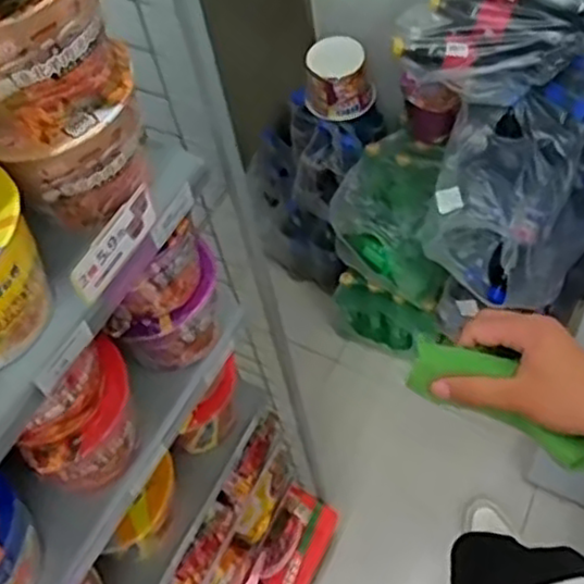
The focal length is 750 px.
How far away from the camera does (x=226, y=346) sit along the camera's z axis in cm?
82.0

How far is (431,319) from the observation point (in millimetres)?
1557

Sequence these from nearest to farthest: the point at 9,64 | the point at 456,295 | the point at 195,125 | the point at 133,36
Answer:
the point at 9,64 → the point at 133,36 → the point at 195,125 → the point at 456,295

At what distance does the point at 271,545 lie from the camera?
1406mm

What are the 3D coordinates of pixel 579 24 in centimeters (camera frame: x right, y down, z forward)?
(43.5, -40.5, 107.7)

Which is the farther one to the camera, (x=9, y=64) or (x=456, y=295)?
(x=456, y=295)

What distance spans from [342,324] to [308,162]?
42.1cm

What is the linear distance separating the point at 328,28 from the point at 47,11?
1.178 m

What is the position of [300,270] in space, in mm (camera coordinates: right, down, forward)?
(24, -59, 1855)

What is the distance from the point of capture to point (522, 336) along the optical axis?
54.3cm

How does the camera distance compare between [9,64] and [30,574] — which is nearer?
[9,64]

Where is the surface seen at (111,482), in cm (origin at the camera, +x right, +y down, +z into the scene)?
(-17.2, 17.9, 75.4)

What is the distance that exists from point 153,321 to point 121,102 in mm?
252

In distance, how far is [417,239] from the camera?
139.7cm

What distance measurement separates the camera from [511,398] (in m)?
0.537

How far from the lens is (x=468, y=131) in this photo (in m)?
1.187

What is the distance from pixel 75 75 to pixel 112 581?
65.7 centimetres

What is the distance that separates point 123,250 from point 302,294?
4.244ft

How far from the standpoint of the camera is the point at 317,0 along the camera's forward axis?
1.483 meters

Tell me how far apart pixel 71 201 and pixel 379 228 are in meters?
0.945

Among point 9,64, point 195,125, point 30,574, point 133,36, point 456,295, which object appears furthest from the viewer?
point 456,295

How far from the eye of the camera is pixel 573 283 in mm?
1337
